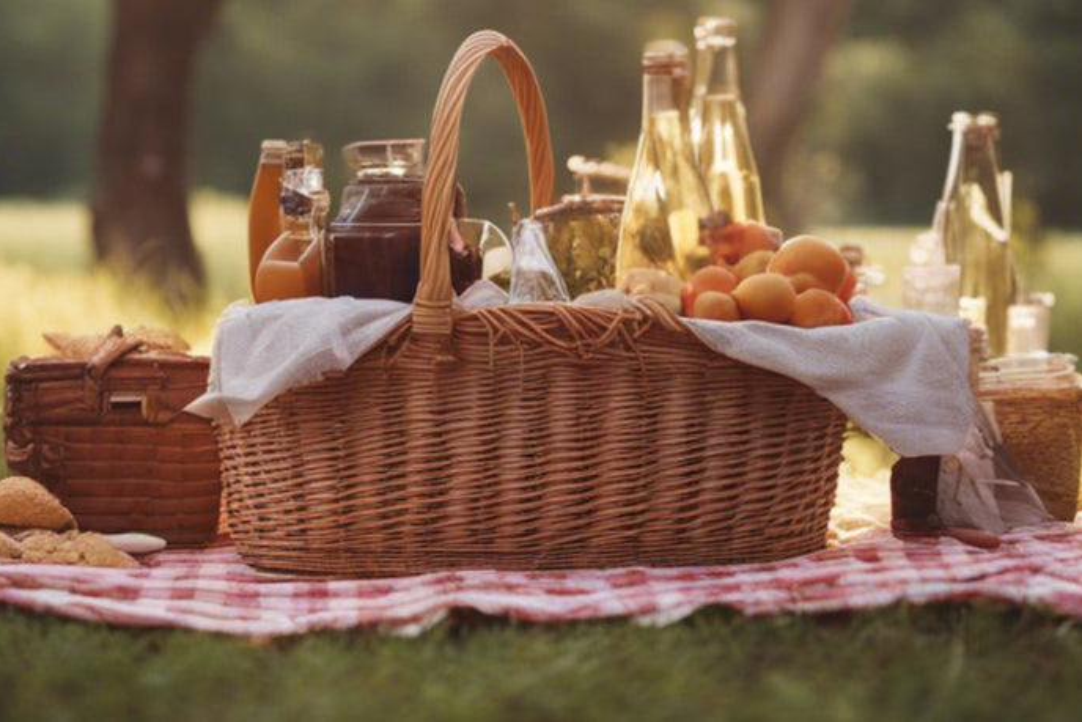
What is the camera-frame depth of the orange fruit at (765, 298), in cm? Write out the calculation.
Edge pixels: (732, 294), (797, 294)
True size across the view ≈ 11.3 cm
Apparent size = 797 - 732 = 65 px
Focal length ≈ 1700 px
Distance from the camera = focal length · true size / apparent size = 1700 · 11.3 / 65 = 295.5 cm
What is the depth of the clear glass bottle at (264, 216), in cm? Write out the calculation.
Edge pixels: (272, 138), (256, 293)
True size across the view ≈ 30.6 cm
Apparent size = √((272 - 256)² + (293 - 138)²) = 156 px
Distance from the camera = focal length · true size / apparent size = 1700 · 30.6 / 156 = 333.5 cm
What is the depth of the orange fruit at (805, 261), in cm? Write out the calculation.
Edge pixels: (775, 252), (851, 277)
True size across the view ≈ 14.4 cm
Apparent size = √((851 - 775)² + (277 - 252)²) = 80 px
Distance from the camera = focal length · true size / apparent size = 1700 · 14.4 / 80 = 306.0 cm
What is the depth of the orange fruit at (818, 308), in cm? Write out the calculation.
Edge pixels: (791, 317), (854, 317)
True size across the view ≈ 11.0 cm
Apparent size = 854 - 791 = 63 px
Distance from the camera = focal length · true size / apparent size = 1700 · 11.0 / 63 = 296.8 cm
